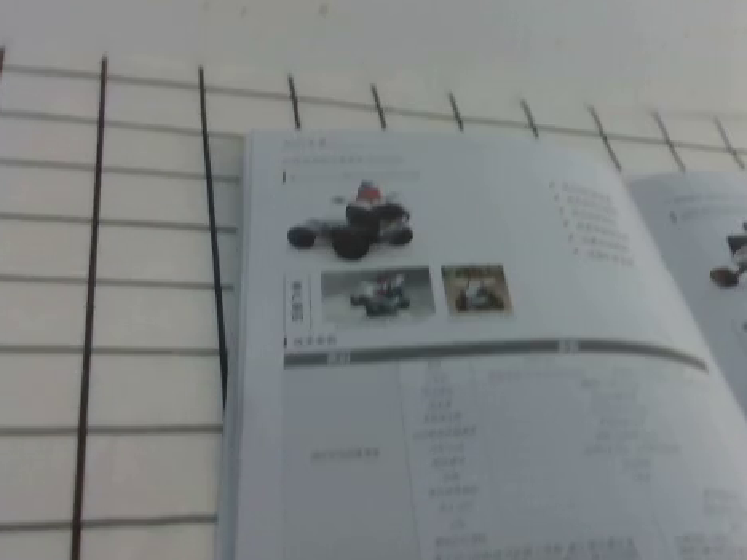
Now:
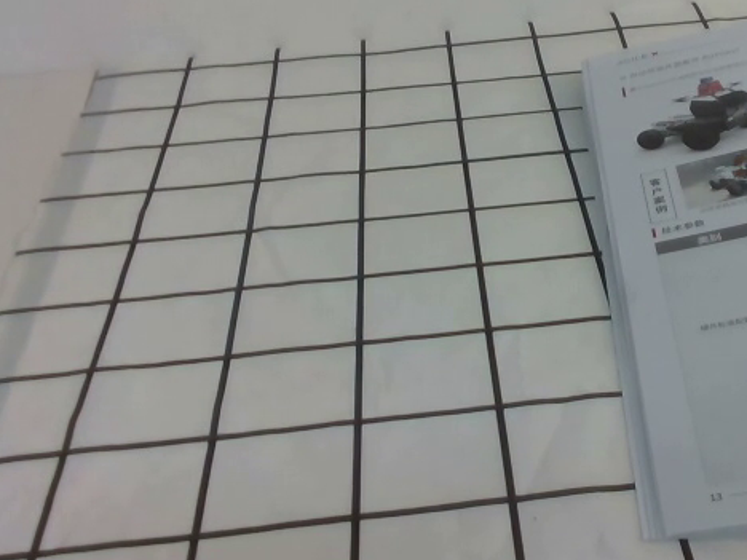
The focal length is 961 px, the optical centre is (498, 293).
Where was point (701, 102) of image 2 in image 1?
[357, 209]
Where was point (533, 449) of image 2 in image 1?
out of view
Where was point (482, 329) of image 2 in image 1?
[75, 429]
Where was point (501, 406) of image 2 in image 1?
[80, 524]
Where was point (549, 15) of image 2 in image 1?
[225, 66]
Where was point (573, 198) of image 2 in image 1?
[210, 285]
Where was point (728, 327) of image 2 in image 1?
[338, 460]
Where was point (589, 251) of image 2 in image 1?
[215, 350]
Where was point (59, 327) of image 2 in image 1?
out of view
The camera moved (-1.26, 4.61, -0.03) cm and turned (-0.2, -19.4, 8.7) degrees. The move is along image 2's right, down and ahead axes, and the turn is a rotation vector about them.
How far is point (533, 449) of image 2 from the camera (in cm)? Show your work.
Same point in image 1: out of view, so can't triangulate
Depth by eye ≈ 33.0 cm
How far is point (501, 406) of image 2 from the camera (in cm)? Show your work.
Same point in image 1: (80, 524)
Lens distortion: small
With the camera's turn undone = (80, 524) rotated by (0.2, 19.4, -8.7) degrees = (463, 536)
Disparity in y = 536 − 406 = 130 px
Pixels from centre = 536 − 293 = 243 px
Depth = (focal length × move down − pixels from centre × move ahead) / disparity = (961 × 4.61 − 243 × (-0.03)) / 130 = (4430.21 − (-7.29)) / 130 = 4437.5 / 130 = 34.1 cm
